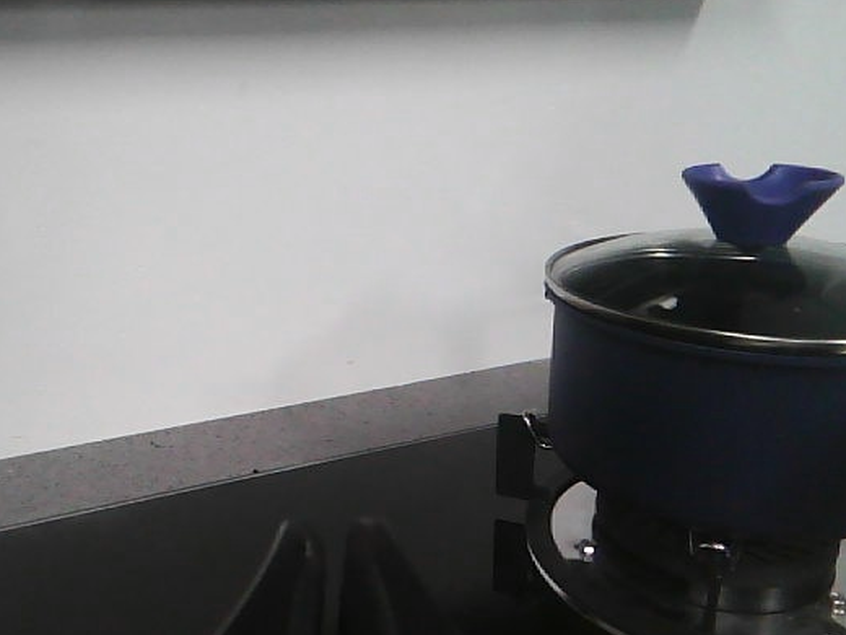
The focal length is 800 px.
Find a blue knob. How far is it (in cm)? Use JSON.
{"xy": [750, 212], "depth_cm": 32.8}
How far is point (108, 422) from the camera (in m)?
0.55
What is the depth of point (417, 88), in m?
0.55
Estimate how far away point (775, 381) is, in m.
0.29
